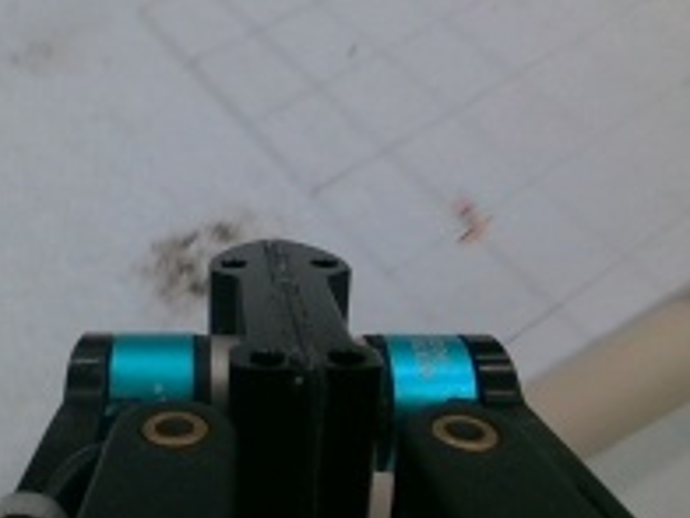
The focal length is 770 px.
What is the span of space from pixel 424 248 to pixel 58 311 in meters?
0.073

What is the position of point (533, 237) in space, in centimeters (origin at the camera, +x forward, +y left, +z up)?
(16.2, -3.6, 0.4)

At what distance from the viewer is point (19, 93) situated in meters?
0.169

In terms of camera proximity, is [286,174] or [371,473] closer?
[371,473]

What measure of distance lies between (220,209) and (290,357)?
87mm

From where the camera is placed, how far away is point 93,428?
7.1 cm

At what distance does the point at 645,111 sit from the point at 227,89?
0.093 m

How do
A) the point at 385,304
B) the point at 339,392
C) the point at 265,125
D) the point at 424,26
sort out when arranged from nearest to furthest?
the point at 339,392 → the point at 385,304 → the point at 265,125 → the point at 424,26

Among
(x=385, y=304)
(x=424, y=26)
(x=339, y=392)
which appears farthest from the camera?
(x=424, y=26)

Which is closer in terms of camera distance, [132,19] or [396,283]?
[396,283]

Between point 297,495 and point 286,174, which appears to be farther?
point 286,174

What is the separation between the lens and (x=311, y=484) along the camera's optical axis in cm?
7.5

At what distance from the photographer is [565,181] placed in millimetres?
171

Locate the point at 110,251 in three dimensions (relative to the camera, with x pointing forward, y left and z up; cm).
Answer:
(14.8, 4.7, 0.1)

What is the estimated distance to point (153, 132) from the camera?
16.6 cm

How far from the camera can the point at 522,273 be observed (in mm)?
157

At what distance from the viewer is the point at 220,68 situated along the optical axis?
0.590 ft

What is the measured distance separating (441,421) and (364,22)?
0.142 m

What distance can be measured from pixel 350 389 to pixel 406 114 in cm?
11.3

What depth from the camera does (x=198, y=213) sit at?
156 mm

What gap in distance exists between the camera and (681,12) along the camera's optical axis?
0.206 meters

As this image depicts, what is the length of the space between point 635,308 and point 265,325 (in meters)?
0.097

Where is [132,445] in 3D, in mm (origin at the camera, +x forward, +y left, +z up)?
(61, 18, -16)
